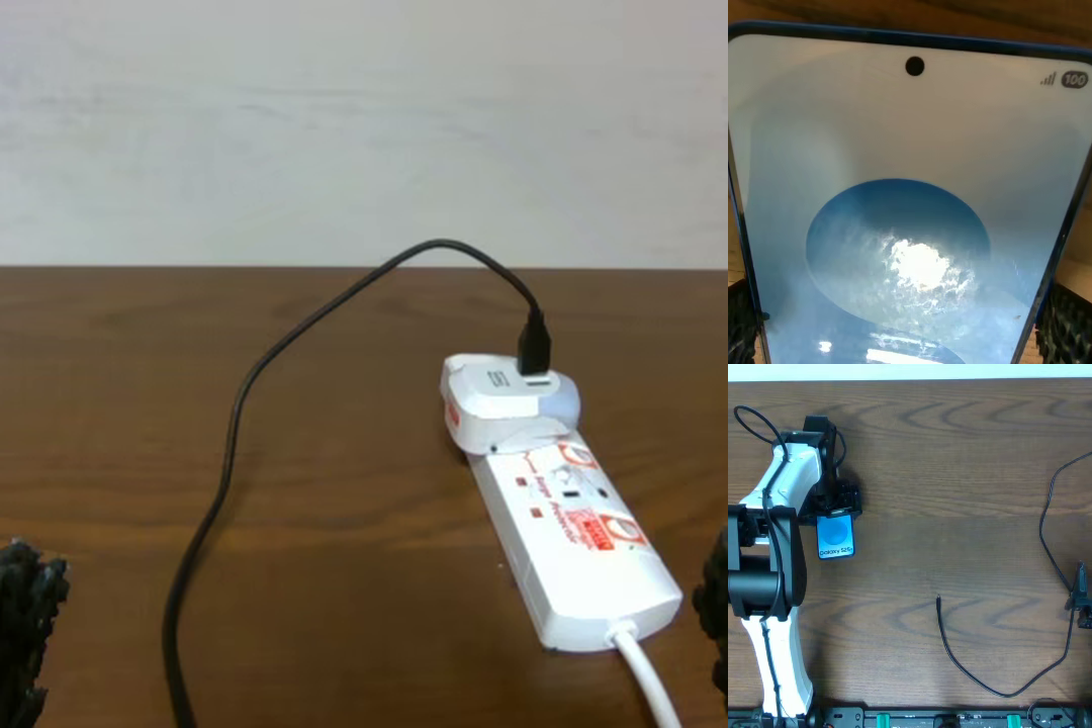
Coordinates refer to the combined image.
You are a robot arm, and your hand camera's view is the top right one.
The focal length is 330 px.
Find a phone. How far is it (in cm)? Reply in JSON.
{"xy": [909, 171], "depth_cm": 6.9}
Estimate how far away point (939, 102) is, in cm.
6.3
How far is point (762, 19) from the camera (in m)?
0.063
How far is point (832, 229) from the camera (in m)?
0.076
